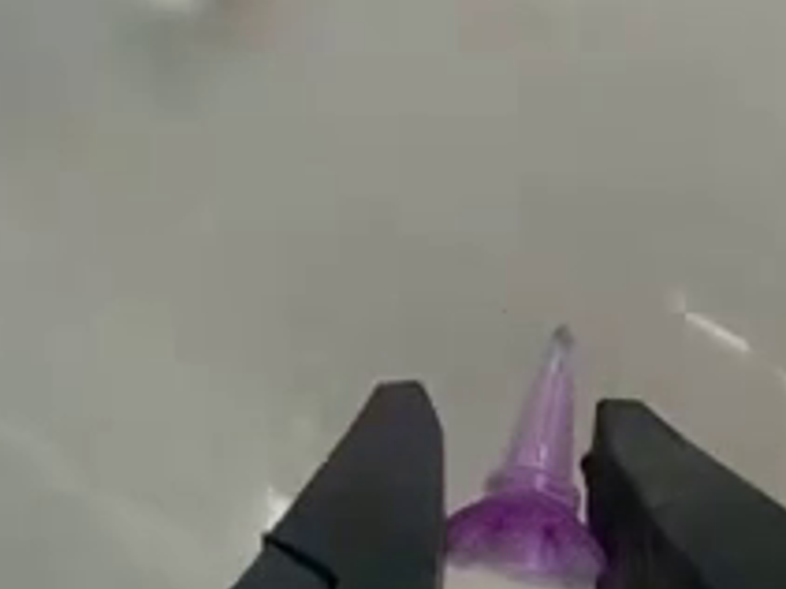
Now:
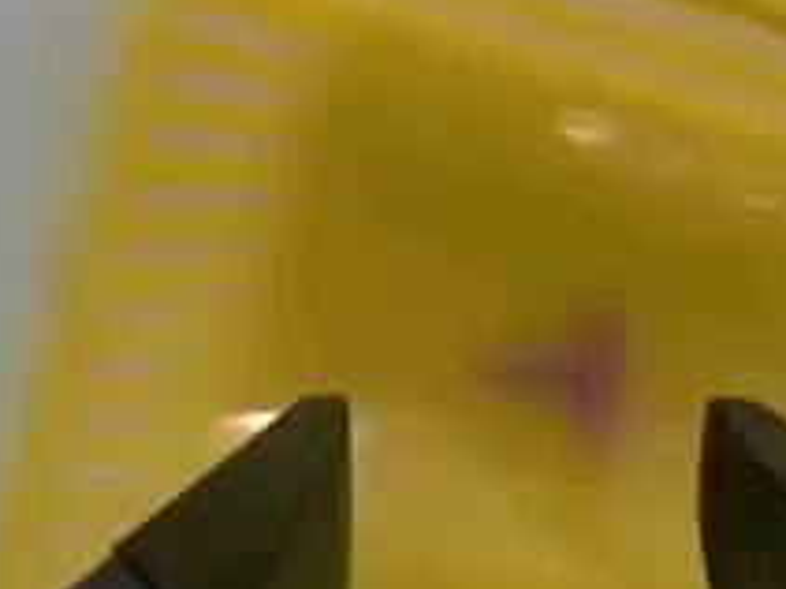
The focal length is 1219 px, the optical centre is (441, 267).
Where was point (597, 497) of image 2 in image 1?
out of view
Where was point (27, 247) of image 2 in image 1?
out of view
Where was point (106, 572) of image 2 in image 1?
on the gripper
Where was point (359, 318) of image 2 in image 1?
out of view
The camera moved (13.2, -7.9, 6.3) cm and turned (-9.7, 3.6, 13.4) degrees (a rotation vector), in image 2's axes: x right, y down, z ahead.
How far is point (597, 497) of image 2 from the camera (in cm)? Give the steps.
Same point in image 1: out of view, so can't triangulate
Estimated depth ≈ 18.8 cm
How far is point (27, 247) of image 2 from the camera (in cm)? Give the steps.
Same point in image 1: out of view, so can't triangulate
Estimated depth ≈ 18.8 cm
